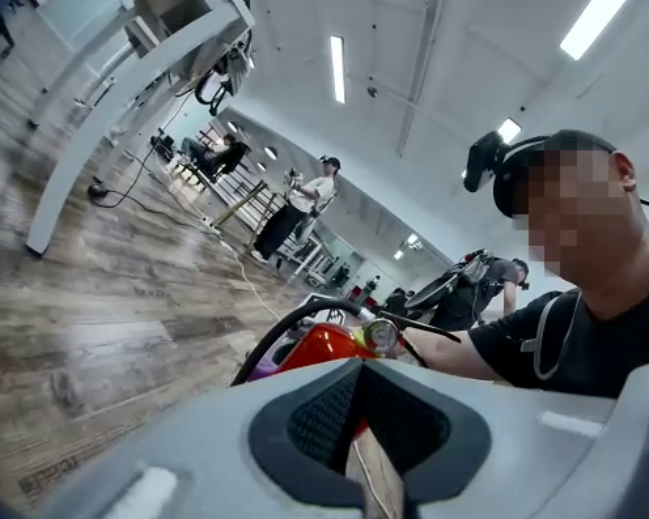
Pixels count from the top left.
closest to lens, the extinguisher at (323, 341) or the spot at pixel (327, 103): extinguisher at (323, 341)
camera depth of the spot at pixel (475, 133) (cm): 210.5
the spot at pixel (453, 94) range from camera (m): 1.929
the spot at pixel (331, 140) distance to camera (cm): 426.4
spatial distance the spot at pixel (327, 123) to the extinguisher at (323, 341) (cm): 523.0
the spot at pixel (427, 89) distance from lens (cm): 216.9
